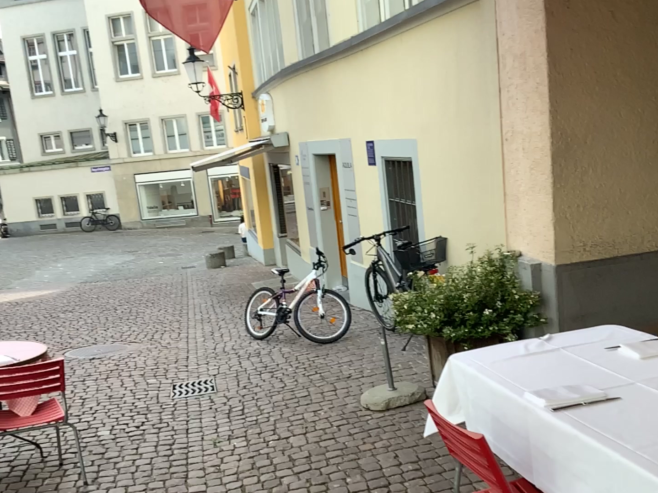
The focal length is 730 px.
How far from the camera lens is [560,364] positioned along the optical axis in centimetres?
257

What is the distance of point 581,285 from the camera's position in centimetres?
468

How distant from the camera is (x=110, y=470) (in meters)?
4.29

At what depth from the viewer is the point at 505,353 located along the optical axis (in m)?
2.82

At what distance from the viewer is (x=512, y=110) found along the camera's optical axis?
4.75 m

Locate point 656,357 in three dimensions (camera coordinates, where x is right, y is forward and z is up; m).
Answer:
(1.13, 2.54, -0.38)

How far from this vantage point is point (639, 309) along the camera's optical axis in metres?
4.82

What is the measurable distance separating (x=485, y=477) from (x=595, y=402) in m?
0.39

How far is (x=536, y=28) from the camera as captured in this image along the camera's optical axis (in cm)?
448

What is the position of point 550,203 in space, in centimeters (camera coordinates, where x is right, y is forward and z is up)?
(137, 457, 27)

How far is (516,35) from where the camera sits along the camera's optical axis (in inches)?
184

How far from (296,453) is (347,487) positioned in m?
0.66

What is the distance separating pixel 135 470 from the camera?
4.26 metres

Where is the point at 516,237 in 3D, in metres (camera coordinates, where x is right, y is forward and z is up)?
(1.24, 4.90, 0.06)

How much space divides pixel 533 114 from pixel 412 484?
2374 mm
